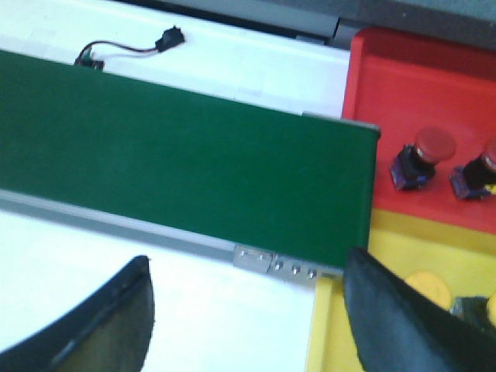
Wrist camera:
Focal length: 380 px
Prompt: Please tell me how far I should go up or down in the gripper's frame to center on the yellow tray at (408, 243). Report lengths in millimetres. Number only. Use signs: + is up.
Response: -133

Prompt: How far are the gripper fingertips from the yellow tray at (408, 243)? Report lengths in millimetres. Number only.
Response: 328

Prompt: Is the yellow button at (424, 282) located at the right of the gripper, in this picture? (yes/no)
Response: yes

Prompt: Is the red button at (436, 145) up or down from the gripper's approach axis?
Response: down

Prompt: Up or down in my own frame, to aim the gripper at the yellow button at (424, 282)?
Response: down

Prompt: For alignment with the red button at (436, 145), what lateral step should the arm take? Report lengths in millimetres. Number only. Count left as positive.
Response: -176

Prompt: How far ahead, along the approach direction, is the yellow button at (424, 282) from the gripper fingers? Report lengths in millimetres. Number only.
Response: 162

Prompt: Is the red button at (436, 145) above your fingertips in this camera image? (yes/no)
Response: yes

